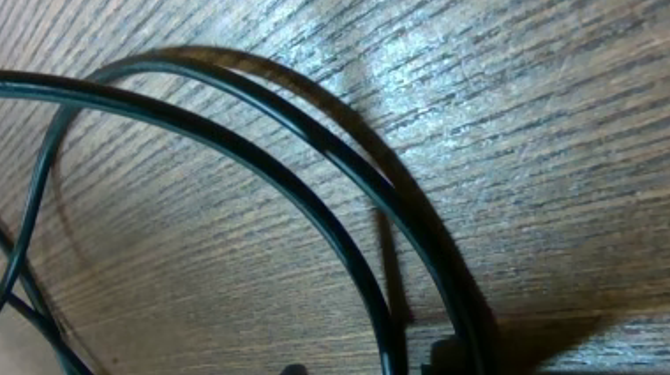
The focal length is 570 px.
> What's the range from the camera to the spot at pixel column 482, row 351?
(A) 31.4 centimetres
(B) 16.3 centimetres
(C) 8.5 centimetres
C
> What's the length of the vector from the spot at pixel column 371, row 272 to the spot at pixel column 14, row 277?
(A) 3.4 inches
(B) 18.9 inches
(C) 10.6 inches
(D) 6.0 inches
D
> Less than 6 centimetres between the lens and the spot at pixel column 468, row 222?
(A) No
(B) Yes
A
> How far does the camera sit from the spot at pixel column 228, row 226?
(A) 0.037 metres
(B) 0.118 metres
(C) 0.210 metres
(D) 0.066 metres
B
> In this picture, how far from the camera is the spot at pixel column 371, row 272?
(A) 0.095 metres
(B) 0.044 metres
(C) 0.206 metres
A
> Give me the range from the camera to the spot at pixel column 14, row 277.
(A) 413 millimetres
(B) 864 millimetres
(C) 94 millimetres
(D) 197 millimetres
D
